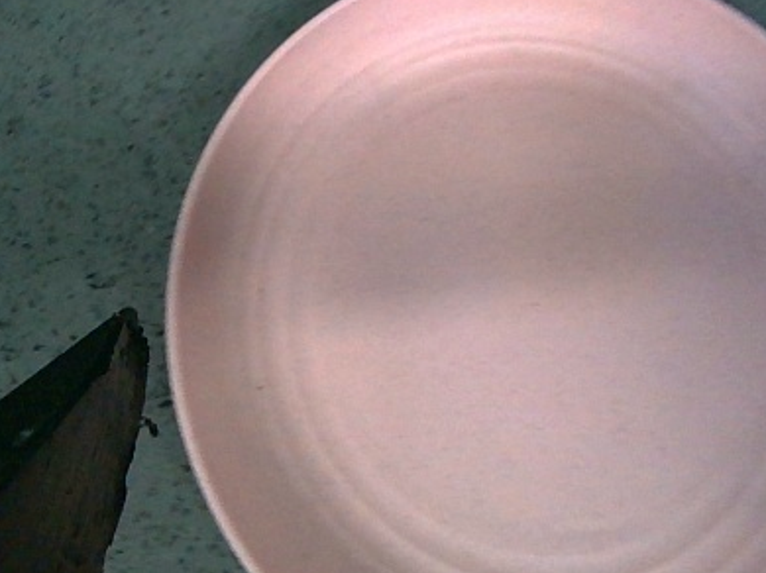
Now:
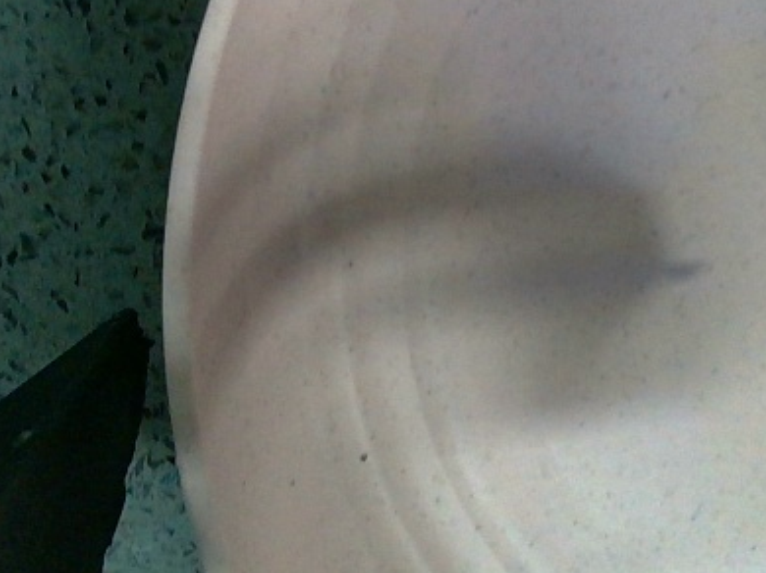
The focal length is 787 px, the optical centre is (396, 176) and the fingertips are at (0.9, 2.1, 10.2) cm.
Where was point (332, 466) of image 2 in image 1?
[242, 388]
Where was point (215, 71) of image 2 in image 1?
[201, 185]
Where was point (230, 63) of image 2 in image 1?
[207, 181]
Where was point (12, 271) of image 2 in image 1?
[103, 292]
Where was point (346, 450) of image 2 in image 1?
[250, 381]
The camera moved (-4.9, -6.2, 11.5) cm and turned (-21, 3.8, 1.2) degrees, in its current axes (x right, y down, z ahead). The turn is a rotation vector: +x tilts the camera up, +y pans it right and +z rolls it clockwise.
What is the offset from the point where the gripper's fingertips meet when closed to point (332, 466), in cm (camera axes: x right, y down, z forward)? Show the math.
Same point in image 1: (242, 388)
Lens distortion: small
Corrected for the turn = (242, 388) rotated by (21, -3.8, -1.2) degrees = (193, 99)
Parallax in y = 99 - 466 = -367 px
Pixels from centre = 99 - 176 = -77 px
Depth = (focal length × move down - pixels from centre × move ahead) / parallax = (787 × (-6.2) - (-77) × 11.5) / (-367) = (-4879.4 - (-885.5)) / (-367) = -3993.9 / (-367) = 10.9 cm
Right of the camera = (x - centre x) × depth / focal length = (332 - 396) × 10.9 / 787 = -0.9 cm
Down from the camera = (y - centre y) × depth / focal length = (466 - 176) × 10.9 / 787 = 4.0 cm
Offset = (right, down, depth) - fingertips = (-0.9, 4.0, 10.9) - (0.9, 2.1, 10.2) = (-1.8, 1.9, 0.7) cm
Between the fingers? no
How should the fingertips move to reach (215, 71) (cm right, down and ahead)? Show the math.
Same point in image 1: (201, 185)
Lens distortion: small
Corrected for the turn = (201, 185) rotated by (21, -3.8, -1.2) degrees = (126, -114)
Parallax in y = -114 - 71 = -185 px
Pixels from centre = -114 - 176 = -290 px
Depth = (focal length × move down - pixels from centre × move ahead) / parallax = (787 × (-6.2) - (-290) × 11.5) / (-185) = (-4879.4 - (-3335)) / (-185) = -1544.4 / (-185) = 8.3 cm
Right of the camera = (x - centre x) × depth / focal length = (215 - 396) × 8.3 / 787 = -1.9 cm
Down from the camera = (y - centre y) × depth / focal length = (71 - 176) × 8.3 / 787 = -1.1 cm
Offset = (right, down, depth) - fingertips = (-1.9, -1.1, 8.3) - (0.9, 2.1, 10.2) = (-2.8, -3.2, -1.9) cm
Between the fingers? no
